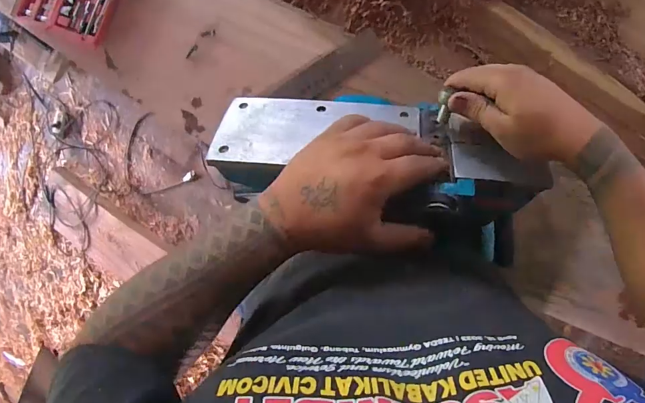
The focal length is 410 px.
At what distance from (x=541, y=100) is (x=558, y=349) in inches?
8.53

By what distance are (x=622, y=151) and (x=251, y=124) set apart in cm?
38.0

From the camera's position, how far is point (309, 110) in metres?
0.448

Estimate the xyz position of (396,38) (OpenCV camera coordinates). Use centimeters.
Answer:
(10.7, -25.3, 59.6)

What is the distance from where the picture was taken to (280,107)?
457 millimetres

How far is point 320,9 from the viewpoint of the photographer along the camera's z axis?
1.999 feet

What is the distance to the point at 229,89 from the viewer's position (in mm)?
561

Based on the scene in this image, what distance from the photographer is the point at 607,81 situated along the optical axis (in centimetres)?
56.5

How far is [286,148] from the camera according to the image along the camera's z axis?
1.352 ft

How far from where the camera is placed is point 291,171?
0.355 m

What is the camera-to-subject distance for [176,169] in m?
1.536

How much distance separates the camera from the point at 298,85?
54.8 centimetres

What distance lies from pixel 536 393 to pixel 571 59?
0.596m

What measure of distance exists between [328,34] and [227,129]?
20.6 cm

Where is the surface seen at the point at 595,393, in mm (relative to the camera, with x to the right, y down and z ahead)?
(151, 118, 182)

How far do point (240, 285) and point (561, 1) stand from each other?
0.663 meters

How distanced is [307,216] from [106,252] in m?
1.552

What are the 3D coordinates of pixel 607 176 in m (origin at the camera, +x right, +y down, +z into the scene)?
(0.255, -0.021, 0.306)
